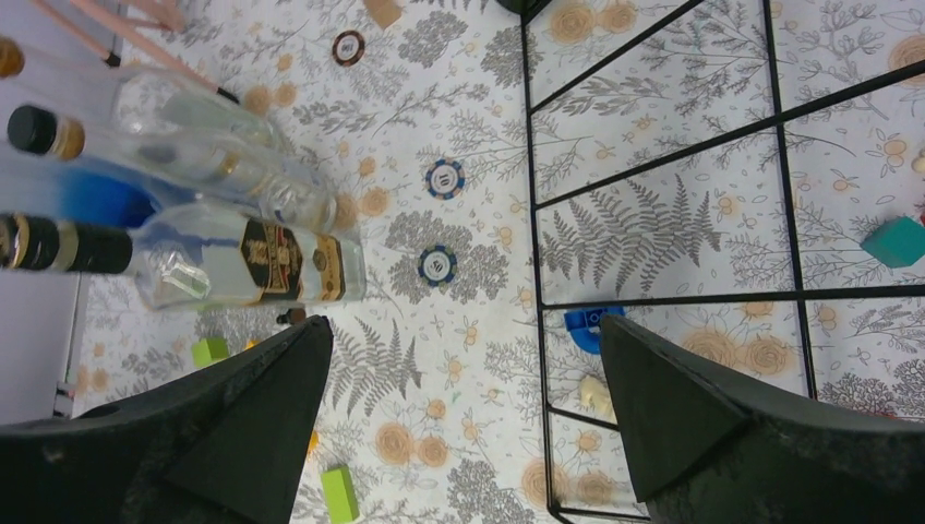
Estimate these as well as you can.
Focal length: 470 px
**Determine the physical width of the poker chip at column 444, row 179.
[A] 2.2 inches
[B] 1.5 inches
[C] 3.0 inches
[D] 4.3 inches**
B

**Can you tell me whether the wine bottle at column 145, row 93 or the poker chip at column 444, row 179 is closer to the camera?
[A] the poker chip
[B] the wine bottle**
A

